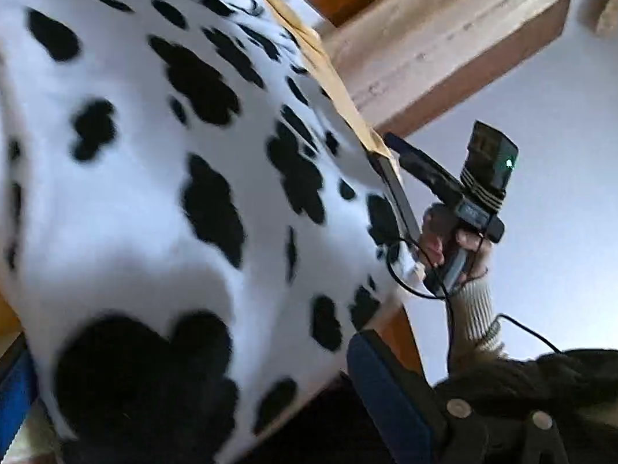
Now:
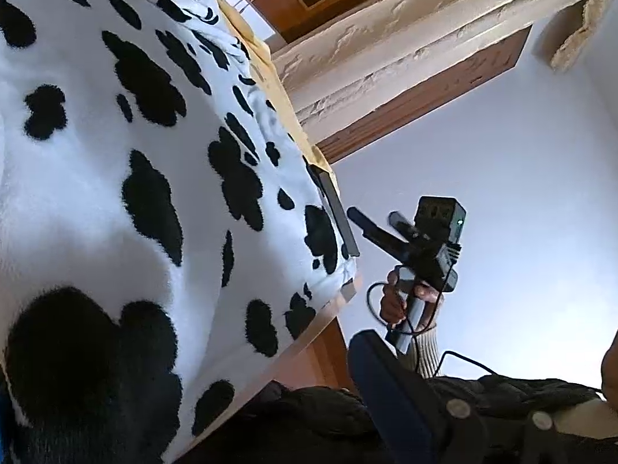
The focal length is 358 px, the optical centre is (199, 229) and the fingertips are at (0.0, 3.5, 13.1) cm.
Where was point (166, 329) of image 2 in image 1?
[221, 336]
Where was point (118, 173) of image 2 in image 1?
[176, 180]
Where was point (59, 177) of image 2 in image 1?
[111, 193]
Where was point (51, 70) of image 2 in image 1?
[100, 82]
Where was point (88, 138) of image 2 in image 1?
[142, 149]
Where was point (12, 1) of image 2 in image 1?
[52, 16]
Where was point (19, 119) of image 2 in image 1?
[66, 139]
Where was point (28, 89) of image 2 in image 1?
[75, 106]
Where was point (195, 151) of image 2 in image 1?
[253, 148]
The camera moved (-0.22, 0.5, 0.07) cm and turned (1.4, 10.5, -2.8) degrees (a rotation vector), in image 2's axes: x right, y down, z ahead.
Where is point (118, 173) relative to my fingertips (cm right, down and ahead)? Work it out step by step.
In image 1: (176, 180)
Lens distortion: too large to triangulate
Depth ≈ 14.7 cm
Right of the camera = (x - centre x) · depth / focal length = (118 - 199) · 14.7 / 358 = -3.3 cm
Down from the camera = (y - centre y) · depth / focal length = (173 - 229) · 14.7 / 358 = -2.3 cm
Offset = (right, down, depth) - fingertips = (-3.3, -2.3, 14.7) - (0.0, 3.5, 13.1) = (-3.3, -5.8, 1.6) cm
Between the fingers? no
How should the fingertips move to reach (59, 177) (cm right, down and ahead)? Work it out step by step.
In image 1: (111, 193)
Lens distortion: too large to triangulate
Depth ≈ 11.6 cm
Right of the camera ≈ -4.8 cm
Down from the camera ≈ -1.8 cm
Offset = (right, down, depth) - fingertips = (-4.8, -1.8, 11.6) - (0.0, 3.5, 13.1) = (-4.8, -5.3, -1.5) cm
Between the fingers? no
